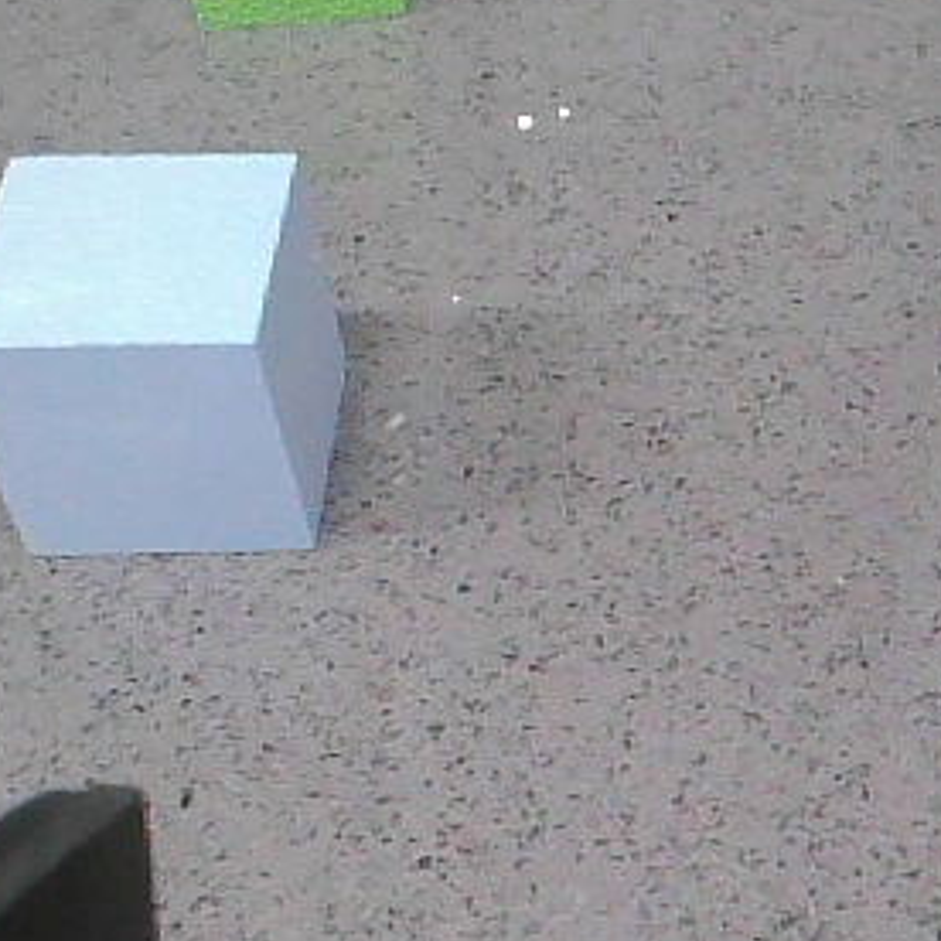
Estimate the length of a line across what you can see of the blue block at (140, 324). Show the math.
Physical size ≈ 8.3 cm
Edge pixels: (138, 160), (144, 552)
Size in the image = √((144 − 138)² + (552 − 160)²) = 392 px
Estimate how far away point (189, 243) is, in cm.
33.7
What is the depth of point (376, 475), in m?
0.38
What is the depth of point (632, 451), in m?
0.38
